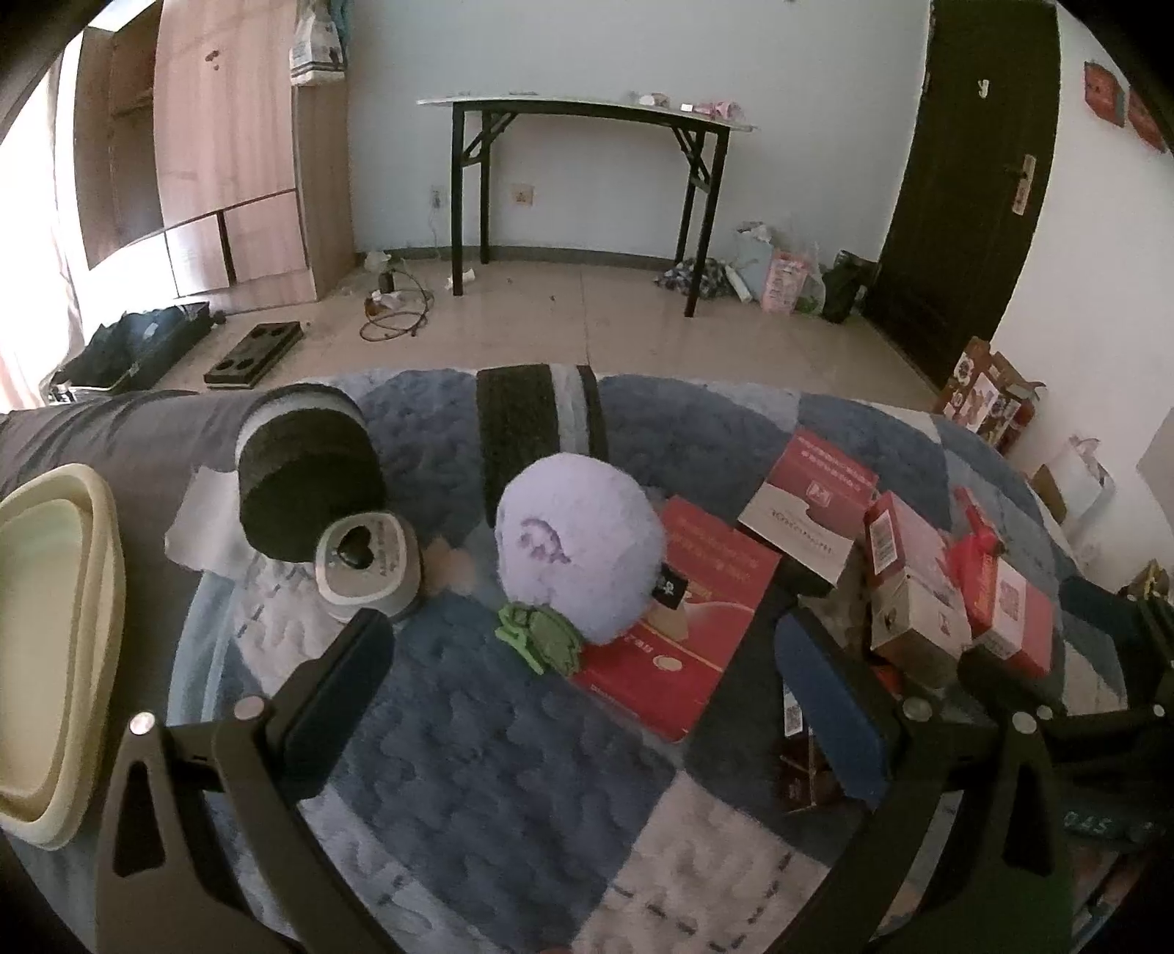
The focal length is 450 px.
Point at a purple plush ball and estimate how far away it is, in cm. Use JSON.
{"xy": [580, 544], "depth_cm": 14.8}
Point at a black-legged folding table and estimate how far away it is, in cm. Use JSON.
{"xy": [588, 111], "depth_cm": 113.7}
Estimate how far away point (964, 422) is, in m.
0.999
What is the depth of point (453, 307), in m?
1.474
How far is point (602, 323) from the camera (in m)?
1.501
